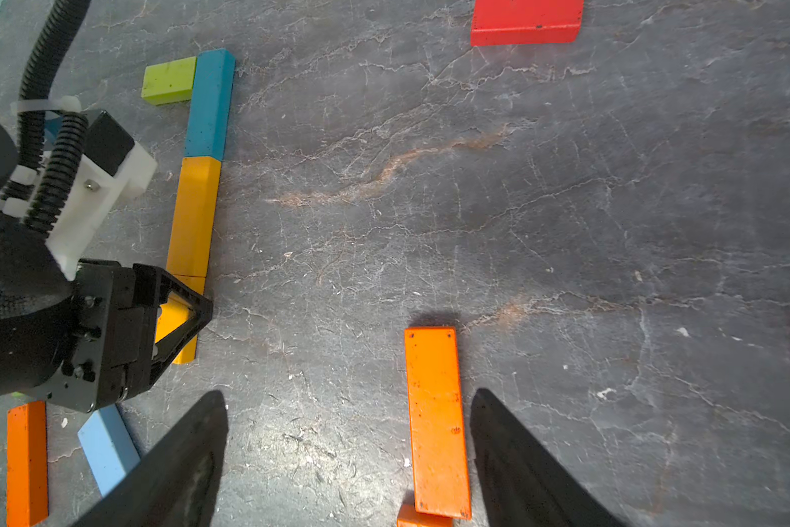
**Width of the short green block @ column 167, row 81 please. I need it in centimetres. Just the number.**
3.5

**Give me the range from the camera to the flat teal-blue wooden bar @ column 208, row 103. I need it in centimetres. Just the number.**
28.1

